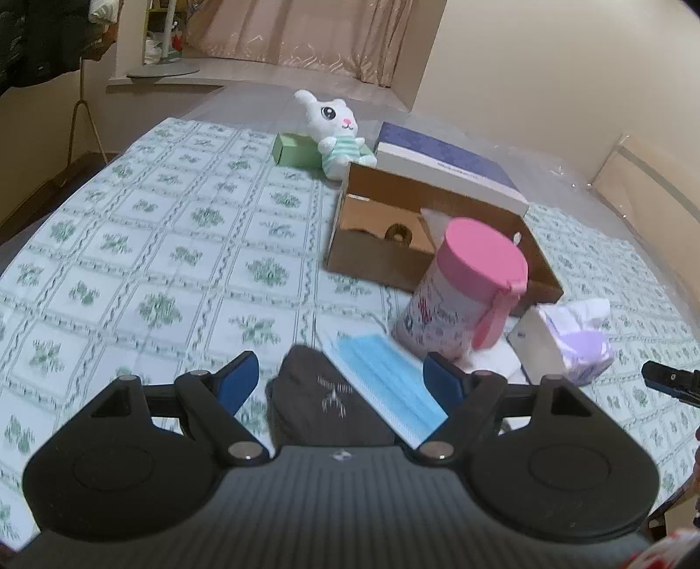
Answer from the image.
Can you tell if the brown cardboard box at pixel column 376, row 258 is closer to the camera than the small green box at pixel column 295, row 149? Yes.
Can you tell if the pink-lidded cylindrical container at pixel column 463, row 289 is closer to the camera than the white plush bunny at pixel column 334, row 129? Yes.
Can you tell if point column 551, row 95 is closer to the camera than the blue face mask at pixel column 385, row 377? No.
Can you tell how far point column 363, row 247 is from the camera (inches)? 14.5
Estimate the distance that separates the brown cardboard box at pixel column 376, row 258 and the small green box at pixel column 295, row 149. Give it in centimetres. 32.1
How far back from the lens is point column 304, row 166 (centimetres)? 60.0
